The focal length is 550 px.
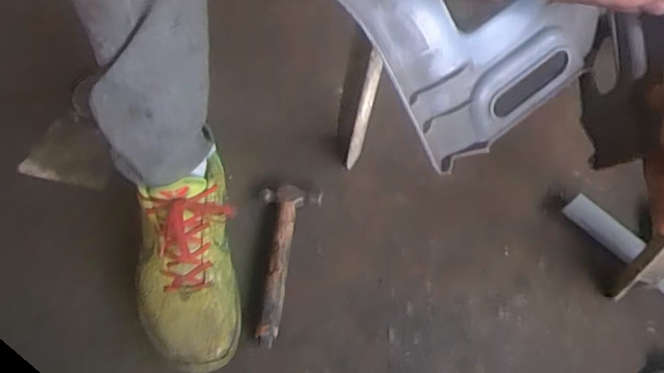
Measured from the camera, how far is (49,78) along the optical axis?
2.695 ft

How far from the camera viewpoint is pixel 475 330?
610 millimetres

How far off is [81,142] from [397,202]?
1.442ft

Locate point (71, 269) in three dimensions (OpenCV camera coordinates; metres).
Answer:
(-0.294, 0.094, 0.622)

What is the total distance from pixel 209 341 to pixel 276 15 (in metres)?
0.49

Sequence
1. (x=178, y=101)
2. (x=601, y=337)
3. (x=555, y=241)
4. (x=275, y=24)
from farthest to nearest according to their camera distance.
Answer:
(x=275, y=24), (x=555, y=241), (x=601, y=337), (x=178, y=101)

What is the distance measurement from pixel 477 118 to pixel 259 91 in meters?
0.52

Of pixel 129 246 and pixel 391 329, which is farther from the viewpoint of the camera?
pixel 129 246

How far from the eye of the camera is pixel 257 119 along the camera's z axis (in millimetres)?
787

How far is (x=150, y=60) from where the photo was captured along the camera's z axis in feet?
1.51

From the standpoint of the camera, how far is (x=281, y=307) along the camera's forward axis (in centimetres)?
60.6

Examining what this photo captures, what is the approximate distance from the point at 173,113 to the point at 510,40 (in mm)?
307

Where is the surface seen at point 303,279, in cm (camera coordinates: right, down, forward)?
(-3.3, 10.6, 63.0)

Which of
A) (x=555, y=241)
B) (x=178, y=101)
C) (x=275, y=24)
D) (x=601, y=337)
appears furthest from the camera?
(x=275, y=24)

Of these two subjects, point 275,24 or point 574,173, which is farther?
point 275,24

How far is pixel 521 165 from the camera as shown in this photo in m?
0.71

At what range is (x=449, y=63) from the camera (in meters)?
0.31

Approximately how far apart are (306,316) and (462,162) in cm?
27.3

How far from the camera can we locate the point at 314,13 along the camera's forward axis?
0.81 m

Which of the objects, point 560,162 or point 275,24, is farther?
point 275,24

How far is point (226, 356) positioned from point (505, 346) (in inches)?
11.77

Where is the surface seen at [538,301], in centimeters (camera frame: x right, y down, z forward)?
(23.3, 13.0, 62.5)

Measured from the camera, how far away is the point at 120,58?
1.486ft
